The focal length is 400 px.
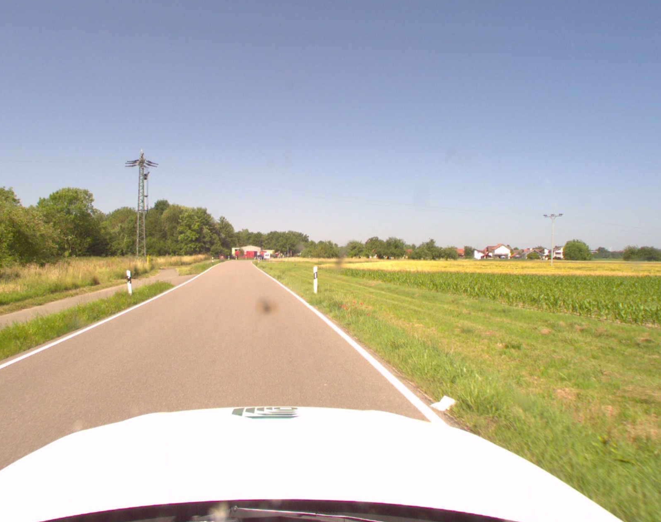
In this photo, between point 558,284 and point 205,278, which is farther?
point 558,284

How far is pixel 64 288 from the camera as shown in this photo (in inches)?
675

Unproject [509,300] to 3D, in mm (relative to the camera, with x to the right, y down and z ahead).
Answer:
(7664, 1730, 19691)

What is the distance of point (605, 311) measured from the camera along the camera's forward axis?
1796 centimetres

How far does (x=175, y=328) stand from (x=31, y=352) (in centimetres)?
283

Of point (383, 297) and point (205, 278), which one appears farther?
point (205, 278)

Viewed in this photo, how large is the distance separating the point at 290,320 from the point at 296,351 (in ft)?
10.1

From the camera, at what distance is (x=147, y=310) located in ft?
36.5

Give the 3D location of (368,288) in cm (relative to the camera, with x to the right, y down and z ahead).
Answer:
(231, 182, 2864)

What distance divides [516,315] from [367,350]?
11.2 m

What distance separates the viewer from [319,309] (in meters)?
11.5

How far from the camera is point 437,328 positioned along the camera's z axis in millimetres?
12350

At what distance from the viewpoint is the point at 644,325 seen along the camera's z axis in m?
15.4

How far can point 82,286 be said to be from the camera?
19201mm

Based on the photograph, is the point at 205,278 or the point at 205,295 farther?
the point at 205,278

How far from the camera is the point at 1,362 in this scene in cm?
533

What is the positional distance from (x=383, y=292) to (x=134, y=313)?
17.3m

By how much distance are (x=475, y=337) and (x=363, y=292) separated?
47.8 ft

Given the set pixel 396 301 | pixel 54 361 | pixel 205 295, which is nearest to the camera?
pixel 54 361

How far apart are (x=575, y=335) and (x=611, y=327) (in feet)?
7.45

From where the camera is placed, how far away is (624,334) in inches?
495

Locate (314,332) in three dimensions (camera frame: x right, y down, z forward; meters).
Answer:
(-0.37, 1.40, 8.05)

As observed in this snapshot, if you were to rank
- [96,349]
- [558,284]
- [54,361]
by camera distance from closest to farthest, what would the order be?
1. [54,361]
2. [96,349]
3. [558,284]
